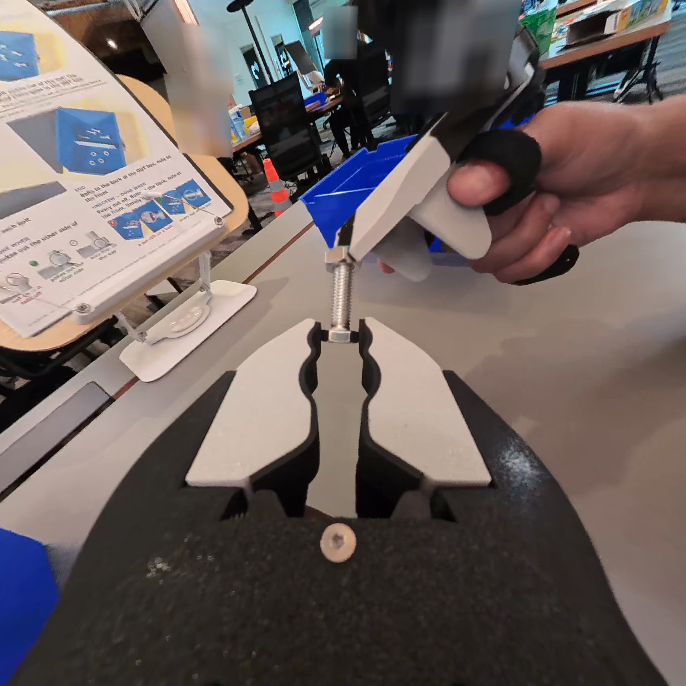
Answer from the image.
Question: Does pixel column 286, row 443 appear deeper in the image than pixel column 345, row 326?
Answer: no

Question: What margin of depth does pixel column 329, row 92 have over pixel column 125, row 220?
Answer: 2970 mm

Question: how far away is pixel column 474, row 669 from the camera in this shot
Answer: 37 mm

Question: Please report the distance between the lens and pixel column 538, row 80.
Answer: 163 mm

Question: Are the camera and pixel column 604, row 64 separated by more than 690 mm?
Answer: yes

